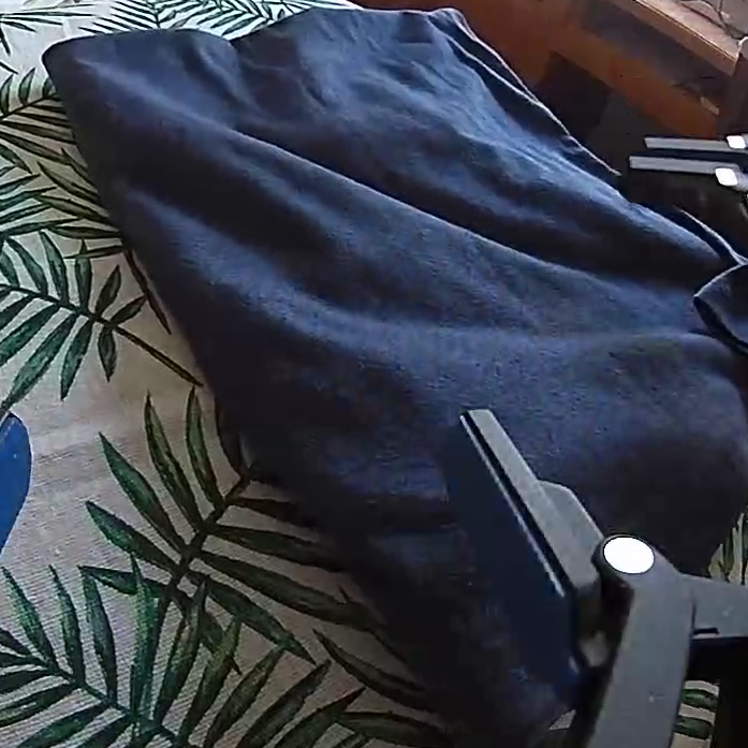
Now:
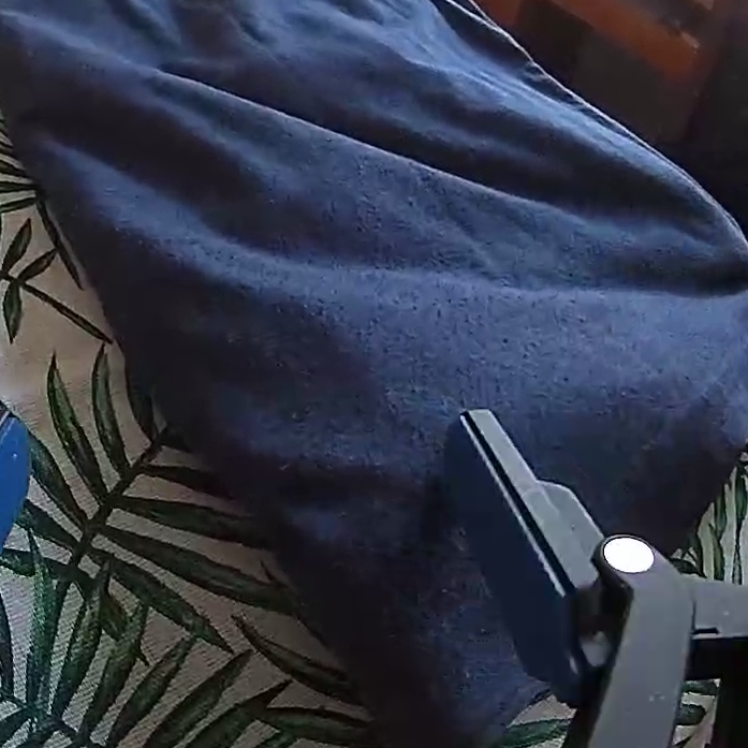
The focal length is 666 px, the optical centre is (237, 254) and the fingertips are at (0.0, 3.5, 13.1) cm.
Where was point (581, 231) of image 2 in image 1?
[613, 296]
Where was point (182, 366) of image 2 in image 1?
[267, 409]
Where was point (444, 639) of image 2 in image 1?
[502, 648]
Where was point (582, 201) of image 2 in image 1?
[615, 269]
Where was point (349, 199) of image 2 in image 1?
[414, 263]
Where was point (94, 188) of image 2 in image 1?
[180, 240]
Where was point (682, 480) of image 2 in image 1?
[695, 522]
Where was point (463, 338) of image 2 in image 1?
[519, 391]
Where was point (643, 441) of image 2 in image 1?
[666, 487]
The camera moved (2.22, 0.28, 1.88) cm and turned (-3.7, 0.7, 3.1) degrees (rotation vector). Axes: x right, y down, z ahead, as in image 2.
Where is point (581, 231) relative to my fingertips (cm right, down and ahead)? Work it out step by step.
In image 1: (613, 296)
Lens distortion: too large to triangulate
Estimated depth ≈ 20.9 cm
Right of the camera ≈ 12.0 cm
Down from the camera ≈ -0.8 cm
Offset = (right, down, depth) - fingertips = (12.0, -0.8, 20.9) - (0.0, 3.5, 13.1) = (12.0, -4.3, 7.8) cm
Would closing now pinch that exact spot? no
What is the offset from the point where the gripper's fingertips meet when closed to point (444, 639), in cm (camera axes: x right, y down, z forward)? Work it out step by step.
In image 1: (502, 648)
Lens distortion: too large to triangulate
Estimated depth ≈ 10.4 cm
Right of the camera ≈ 3.8 cm
Down from the camera ≈ 7.1 cm
Offset = (right, down, depth) - fingertips = (3.8, 7.1, 10.4) - (0.0, 3.5, 13.1) = (3.8, 3.6, -2.7) cm
Would closing now pinch that exact spot? no
